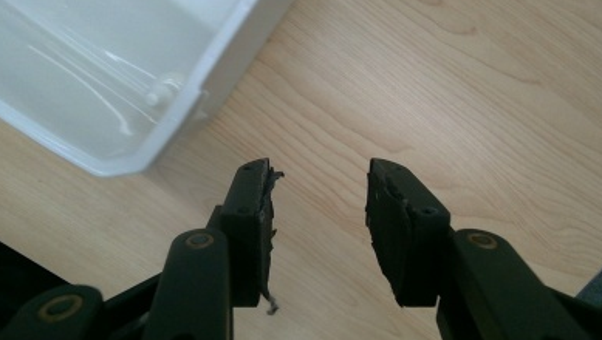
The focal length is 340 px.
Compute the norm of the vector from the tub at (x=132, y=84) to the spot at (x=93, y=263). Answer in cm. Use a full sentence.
Measured in 3D, the distance from the tub at (x=132, y=84) to the spot at (x=93, y=263) is 15.1 centimeters.

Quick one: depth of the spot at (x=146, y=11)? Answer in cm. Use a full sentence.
The range from the camera to the spot at (x=146, y=11) is 23.8 centimeters.

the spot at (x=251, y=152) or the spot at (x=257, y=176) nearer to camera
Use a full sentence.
Of the spot at (x=257, y=176) and the spot at (x=251, y=152), the one nearer the lens is the spot at (x=257, y=176).

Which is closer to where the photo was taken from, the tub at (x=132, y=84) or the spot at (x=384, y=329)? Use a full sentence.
Between the tub at (x=132, y=84) and the spot at (x=384, y=329), the lens is nearest to the tub at (x=132, y=84).

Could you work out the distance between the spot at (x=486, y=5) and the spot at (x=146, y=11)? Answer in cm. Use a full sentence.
The spot at (x=486, y=5) and the spot at (x=146, y=11) are 24.7 centimeters apart.

